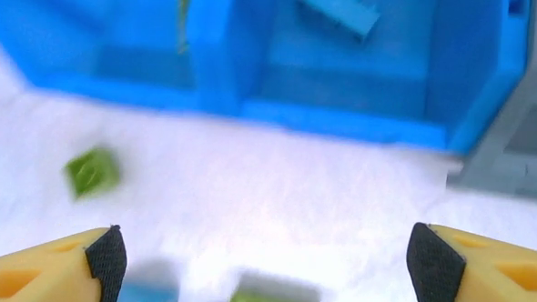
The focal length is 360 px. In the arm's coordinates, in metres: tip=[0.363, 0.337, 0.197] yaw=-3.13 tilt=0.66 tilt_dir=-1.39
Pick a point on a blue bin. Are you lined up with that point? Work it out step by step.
Blue bin: pixel (337, 116)
Where the gripper would land if lowered straight down: (297, 200)
Gap right in the image ≈ 0.030 m
Gap up in the image ≈ 0.055 m
Image right, in the arm's axes = (cos(yaw), sin(yaw)) = (cos(-3.13), sin(-3.13)) = (-1.000, -0.012)
Image up, in the arm's axes = (-sin(yaw), cos(yaw)) = (0.012, -1.000)
Move = gap right × image right + gap up × image up = 0.030 × (-1.000, -0.012) + 0.055 × (0.012, -1.000) = (-0.029, -0.055) m
Target = tip + move = (0.363, 0.337) + (-0.029, -0.055) = (0.334, 0.282) m
Length of the move = √((-0.029)² + (-0.055)²) = 0.062 m
Lined up (within 0.02 m)? 0.062 ≥ 0.02, so no
